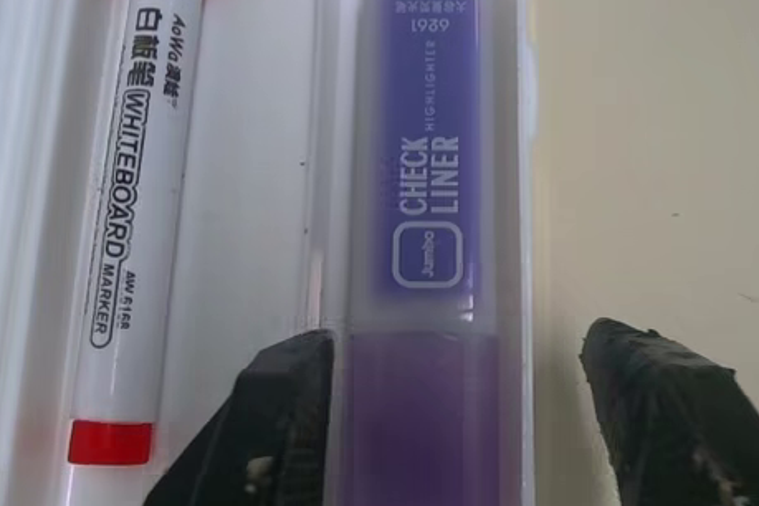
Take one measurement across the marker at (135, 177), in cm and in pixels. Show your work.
Actual size ≈ 1.3 cm
Edges: (105, 173), (180, 183)
Size in pixels = sqrt((180 - 105)^2 + (183 - 173)^2) = 76 px
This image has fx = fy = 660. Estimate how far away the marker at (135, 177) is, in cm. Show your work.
Depth = focal length * actual size / size in pixels = 660 * 1.3 / 76 = 11.3 cm
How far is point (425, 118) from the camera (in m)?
0.117
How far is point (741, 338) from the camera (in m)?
0.123
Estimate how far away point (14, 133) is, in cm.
11.8
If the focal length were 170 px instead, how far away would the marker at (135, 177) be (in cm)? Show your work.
Depth = focal length * actual size / size in pixels = 170 * 1.3 / 76 = 2.9 cm
